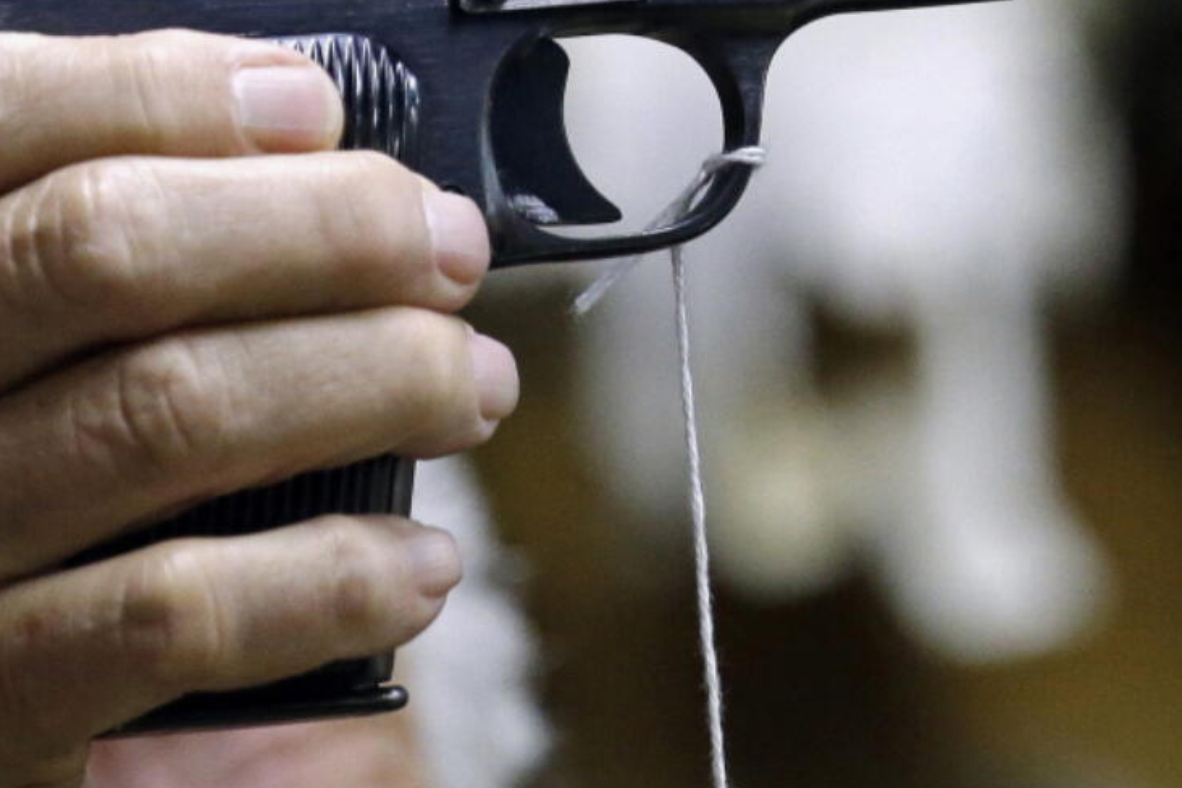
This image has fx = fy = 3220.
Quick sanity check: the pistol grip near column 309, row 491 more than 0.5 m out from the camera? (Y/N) N
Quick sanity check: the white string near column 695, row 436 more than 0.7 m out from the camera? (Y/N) N
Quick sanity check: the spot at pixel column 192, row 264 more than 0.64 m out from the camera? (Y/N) N
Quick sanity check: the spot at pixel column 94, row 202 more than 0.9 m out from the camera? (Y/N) N
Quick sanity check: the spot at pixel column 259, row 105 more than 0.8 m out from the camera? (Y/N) N
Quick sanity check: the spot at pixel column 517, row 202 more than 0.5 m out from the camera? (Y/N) N
